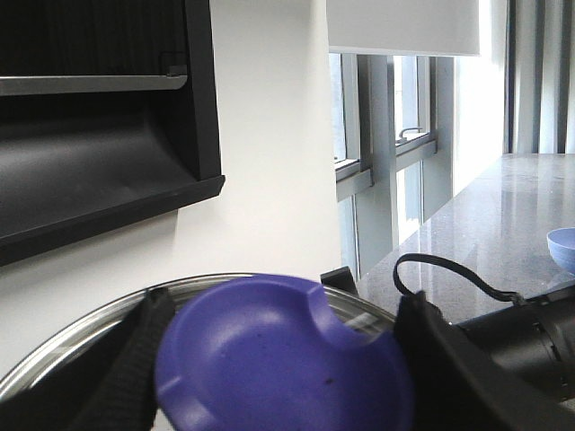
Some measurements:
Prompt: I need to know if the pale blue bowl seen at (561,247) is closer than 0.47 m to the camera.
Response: No

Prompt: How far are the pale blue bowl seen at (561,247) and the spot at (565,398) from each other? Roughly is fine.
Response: 0.77 m

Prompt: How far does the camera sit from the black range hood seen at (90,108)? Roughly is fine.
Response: 0.42 m

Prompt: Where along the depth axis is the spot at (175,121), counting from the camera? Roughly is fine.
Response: 0.47 m

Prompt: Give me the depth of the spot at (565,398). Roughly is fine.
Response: 0.25 m

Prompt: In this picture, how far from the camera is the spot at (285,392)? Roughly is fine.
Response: 0.09 m

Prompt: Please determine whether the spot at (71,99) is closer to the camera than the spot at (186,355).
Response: No

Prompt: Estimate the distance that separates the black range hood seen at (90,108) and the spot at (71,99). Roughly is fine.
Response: 0.02 m

